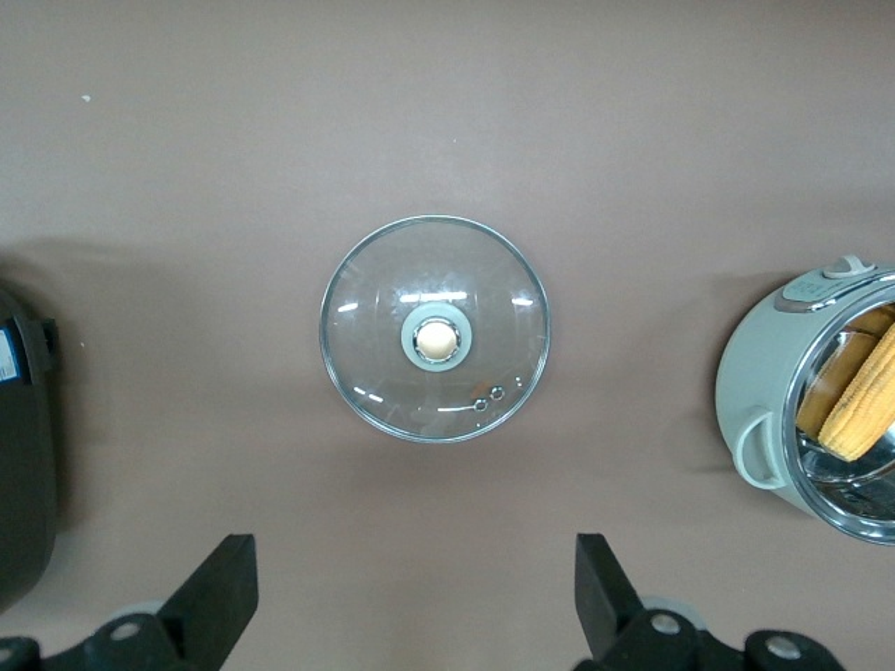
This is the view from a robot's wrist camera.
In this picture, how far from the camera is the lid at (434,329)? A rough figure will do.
53 cm or so.
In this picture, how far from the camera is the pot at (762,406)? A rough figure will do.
48 cm or so.
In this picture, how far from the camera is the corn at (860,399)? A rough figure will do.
49 cm or so.
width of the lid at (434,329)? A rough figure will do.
Somewhere near 24 cm.
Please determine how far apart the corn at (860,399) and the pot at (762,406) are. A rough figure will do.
It's about 10 cm.
